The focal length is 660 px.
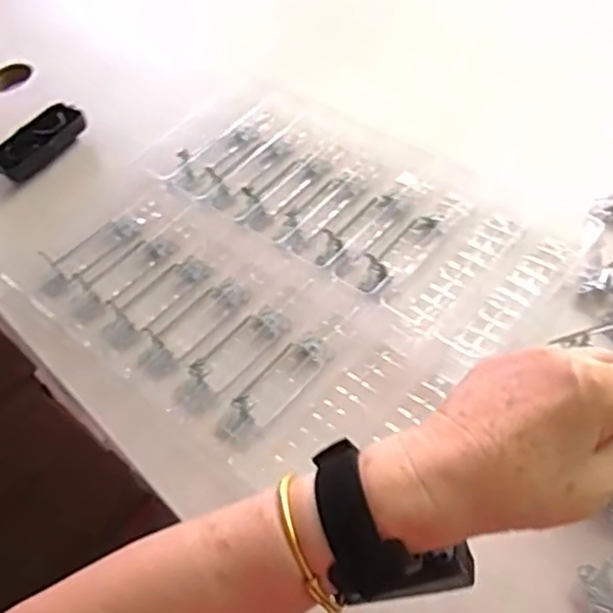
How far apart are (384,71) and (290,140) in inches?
6.92

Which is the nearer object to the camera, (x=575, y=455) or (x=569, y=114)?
(x=575, y=455)

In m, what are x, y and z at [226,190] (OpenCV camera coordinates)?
(-0.074, -0.109, 0.644)

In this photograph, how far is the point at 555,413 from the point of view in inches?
10.74

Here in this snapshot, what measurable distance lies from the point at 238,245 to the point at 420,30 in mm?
489

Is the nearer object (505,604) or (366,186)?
(505,604)

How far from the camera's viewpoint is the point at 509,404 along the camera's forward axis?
0.929 feet

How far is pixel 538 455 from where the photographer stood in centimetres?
26.8

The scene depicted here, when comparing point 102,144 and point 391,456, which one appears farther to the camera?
point 102,144

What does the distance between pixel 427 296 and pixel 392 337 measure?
0.164 feet

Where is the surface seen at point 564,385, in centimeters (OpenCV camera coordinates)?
(11.3, 3.5, 27.9)

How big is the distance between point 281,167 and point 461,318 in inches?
9.95

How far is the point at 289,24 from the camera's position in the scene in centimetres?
87.5

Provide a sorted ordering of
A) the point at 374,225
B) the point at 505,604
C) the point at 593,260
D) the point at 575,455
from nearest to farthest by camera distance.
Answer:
the point at 575,455 → the point at 505,604 → the point at 593,260 → the point at 374,225

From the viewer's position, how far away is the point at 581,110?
732 millimetres

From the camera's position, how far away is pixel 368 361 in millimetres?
516

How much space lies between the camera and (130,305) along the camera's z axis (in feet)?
1.94

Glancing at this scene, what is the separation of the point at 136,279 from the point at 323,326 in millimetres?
184

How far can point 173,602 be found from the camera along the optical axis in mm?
285

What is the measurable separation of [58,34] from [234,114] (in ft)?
1.01

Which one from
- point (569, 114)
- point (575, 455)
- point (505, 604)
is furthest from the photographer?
point (569, 114)

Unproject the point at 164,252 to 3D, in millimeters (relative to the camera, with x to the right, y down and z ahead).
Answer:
(-128, -48, 627)

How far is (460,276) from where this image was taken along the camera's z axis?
0.55 metres
